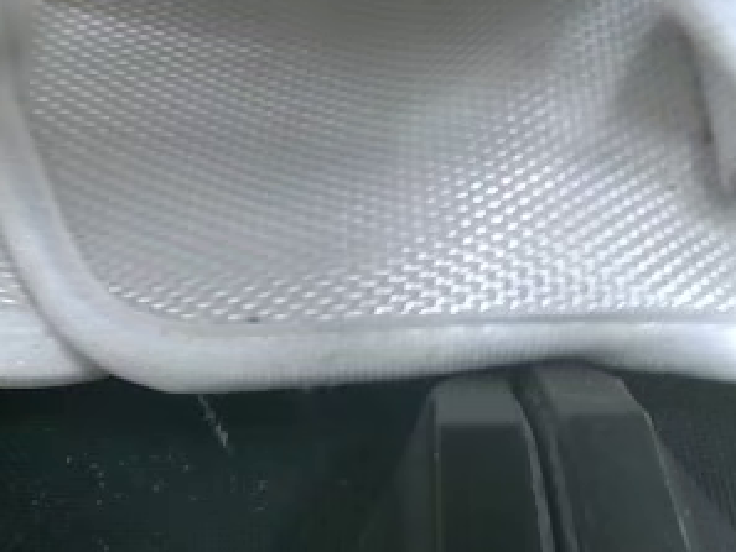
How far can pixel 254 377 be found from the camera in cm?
9.1

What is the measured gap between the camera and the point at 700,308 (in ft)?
0.30

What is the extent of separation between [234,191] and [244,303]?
0.01 meters

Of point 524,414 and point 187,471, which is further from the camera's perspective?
point 187,471

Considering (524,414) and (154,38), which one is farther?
(154,38)

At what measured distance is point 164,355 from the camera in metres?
0.09

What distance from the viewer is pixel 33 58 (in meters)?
0.12

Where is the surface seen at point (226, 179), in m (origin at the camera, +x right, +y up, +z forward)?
(-0.015, 0.010, 0.104)

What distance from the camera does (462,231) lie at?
96 millimetres

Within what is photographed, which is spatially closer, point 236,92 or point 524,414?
point 524,414

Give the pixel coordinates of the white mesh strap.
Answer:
(328, 157)

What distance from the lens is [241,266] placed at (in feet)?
0.32

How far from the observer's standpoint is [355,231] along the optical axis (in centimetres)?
9.7

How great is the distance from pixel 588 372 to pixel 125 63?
0.07 metres

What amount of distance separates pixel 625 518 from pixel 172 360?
0.05 meters

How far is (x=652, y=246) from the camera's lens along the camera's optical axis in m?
0.09

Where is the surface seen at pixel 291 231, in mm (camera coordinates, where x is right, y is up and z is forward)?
(-7, 4, 98)

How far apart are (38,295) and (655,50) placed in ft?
0.23
